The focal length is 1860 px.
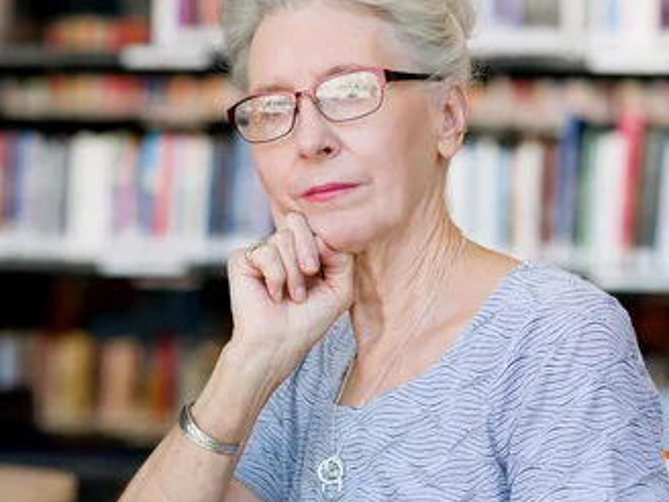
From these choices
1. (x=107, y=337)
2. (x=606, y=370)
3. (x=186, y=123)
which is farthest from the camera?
(x=186, y=123)

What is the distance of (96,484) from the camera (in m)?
4.57

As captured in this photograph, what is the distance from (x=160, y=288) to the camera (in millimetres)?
5791

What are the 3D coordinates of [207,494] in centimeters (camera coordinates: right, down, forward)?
(-12, 23, 174)

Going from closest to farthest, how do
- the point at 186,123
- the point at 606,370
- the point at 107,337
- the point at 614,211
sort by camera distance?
the point at 606,370 < the point at 614,211 < the point at 107,337 < the point at 186,123

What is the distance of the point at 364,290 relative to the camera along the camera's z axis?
6.15 ft

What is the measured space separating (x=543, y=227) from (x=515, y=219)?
0.07 m

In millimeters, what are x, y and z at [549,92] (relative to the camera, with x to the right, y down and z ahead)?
(701, -516, 6130)

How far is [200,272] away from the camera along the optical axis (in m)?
4.38

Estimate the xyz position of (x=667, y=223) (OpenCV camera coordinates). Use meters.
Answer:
(0.76, -0.06, 4.28)

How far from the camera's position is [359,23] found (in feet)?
5.79

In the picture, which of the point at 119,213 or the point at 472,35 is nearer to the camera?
the point at 472,35

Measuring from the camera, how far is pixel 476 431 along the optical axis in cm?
167

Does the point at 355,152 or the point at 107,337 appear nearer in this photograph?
the point at 355,152

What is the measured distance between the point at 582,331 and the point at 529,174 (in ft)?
8.76

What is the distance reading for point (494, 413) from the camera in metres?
1.67

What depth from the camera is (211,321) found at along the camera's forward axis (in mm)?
5756

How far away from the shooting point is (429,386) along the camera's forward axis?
172cm

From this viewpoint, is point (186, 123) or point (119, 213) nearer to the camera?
point (119, 213)

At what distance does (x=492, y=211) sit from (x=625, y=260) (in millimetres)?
319

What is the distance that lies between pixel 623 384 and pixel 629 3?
9.34ft

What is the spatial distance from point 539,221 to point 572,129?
0.74 feet

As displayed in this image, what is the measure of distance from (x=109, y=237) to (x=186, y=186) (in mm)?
228
